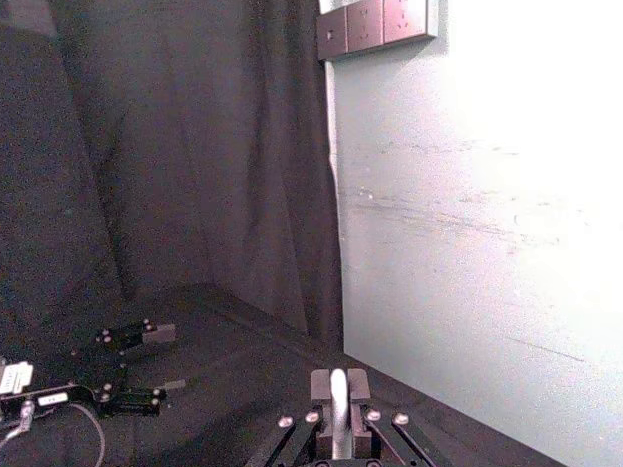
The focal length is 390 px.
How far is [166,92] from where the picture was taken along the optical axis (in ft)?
2.530

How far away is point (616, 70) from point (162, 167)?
0.771 metres

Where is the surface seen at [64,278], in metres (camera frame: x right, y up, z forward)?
(-0.473, -0.087, 0.746)

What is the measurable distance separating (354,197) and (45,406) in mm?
693

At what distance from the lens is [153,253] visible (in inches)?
33.10

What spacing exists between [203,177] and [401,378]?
2.114ft

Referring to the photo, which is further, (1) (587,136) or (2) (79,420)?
(1) (587,136)

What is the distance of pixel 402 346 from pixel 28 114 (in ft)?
2.811

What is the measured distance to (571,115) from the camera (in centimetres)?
56.5

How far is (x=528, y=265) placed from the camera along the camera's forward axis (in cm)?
65.3

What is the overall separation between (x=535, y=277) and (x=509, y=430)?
0.316 meters

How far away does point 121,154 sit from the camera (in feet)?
2.498

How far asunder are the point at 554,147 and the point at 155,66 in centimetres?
71.2

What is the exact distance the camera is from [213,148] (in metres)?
0.837

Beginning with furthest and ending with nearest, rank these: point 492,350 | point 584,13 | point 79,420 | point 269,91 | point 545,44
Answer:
point 269,91
point 492,350
point 545,44
point 584,13
point 79,420

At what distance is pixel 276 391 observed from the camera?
50.9cm

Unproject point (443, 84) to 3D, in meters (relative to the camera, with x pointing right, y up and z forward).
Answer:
(0.235, 0.265, 0.694)

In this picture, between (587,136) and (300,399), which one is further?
(587,136)

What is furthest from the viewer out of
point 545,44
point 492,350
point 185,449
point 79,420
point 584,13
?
point 492,350

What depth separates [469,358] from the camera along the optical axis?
30.35 inches

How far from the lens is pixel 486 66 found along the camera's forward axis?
635mm

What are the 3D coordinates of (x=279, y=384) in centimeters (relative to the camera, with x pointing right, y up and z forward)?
(-4.3, -20.1, 52.2)

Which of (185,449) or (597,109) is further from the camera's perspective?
(597,109)
